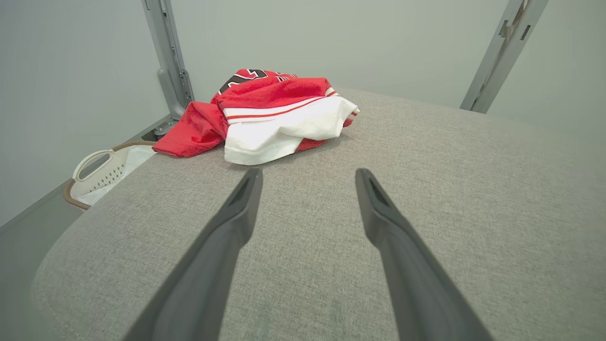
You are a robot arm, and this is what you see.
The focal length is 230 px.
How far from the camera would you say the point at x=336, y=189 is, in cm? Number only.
23.5

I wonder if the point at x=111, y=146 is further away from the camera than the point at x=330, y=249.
yep

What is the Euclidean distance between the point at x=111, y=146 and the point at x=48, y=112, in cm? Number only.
19.5

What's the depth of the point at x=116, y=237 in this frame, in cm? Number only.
19.3

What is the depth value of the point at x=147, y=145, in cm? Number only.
64.9

